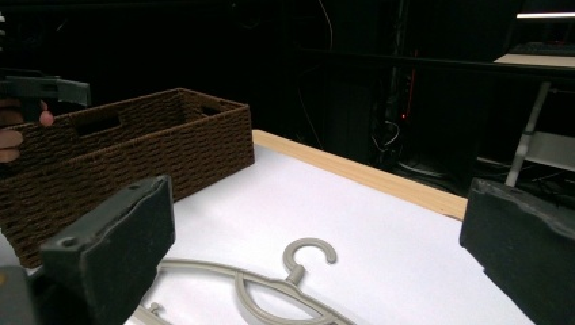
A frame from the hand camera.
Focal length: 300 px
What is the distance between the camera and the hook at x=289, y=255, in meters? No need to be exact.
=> approx. 0.37 meters
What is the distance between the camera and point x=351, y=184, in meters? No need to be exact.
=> approx. 0.51 meters
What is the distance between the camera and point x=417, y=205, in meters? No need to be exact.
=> approx. 0.48 meters
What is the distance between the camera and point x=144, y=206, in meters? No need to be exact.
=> approx. 0.07 meters
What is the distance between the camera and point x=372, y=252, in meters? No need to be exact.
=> approx. 0.37 meters
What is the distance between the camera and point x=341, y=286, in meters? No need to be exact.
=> approx. 0.33 meters
